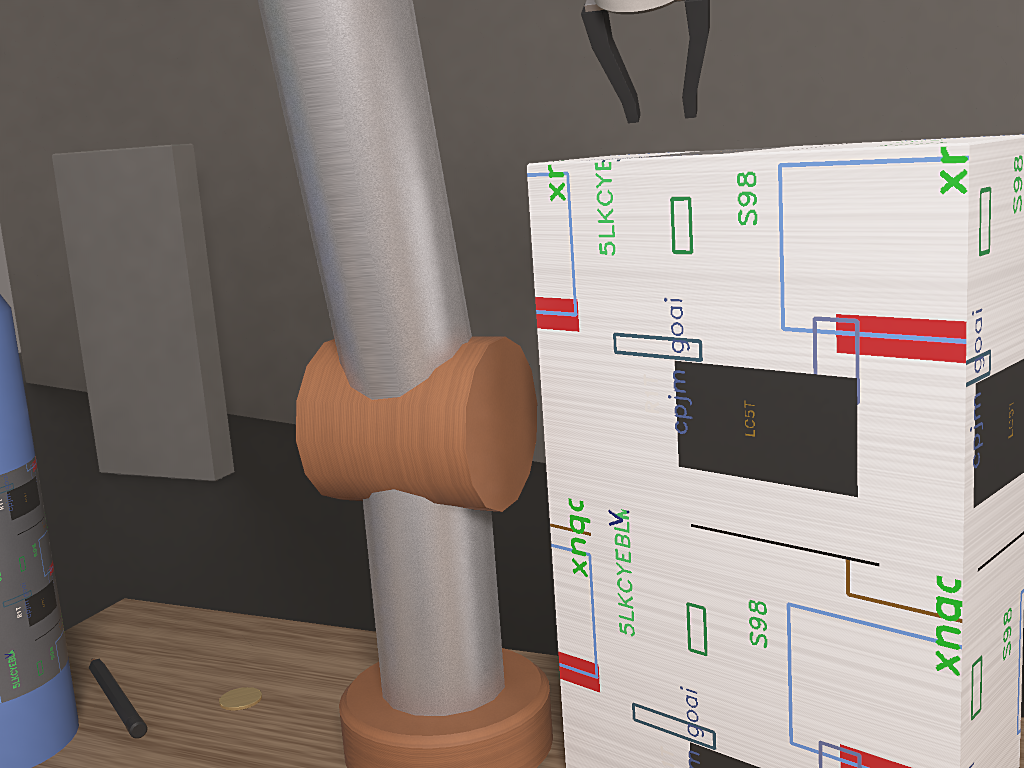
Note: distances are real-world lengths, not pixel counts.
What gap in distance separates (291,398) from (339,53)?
3671 mm

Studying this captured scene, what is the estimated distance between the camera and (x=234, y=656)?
2.319 ft

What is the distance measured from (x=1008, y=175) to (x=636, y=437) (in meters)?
0.173

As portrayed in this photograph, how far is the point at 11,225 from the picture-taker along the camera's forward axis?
197.42 inches

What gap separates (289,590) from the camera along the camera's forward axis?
2529mm

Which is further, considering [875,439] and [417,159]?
[417,159]

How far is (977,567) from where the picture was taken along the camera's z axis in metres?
0.400

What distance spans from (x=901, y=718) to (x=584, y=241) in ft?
0.720

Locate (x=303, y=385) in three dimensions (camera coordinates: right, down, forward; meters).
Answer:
(-0.096, 0.001, 0.529)

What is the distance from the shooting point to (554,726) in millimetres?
597

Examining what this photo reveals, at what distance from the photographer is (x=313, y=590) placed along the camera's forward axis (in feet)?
8.266

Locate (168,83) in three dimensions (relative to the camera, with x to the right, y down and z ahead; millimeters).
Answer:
(-1232, -1077, 4113)

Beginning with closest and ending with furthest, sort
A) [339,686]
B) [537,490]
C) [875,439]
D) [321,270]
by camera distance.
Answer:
[875,439] < [321,270] < [339,686] < [537,490]

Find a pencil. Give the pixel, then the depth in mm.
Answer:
(118, 699), 642 mm

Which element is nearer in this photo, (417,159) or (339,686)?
(417,159)

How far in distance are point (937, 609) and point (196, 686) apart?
0.440 m

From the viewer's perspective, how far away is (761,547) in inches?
17.47

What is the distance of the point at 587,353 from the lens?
1.587 feet
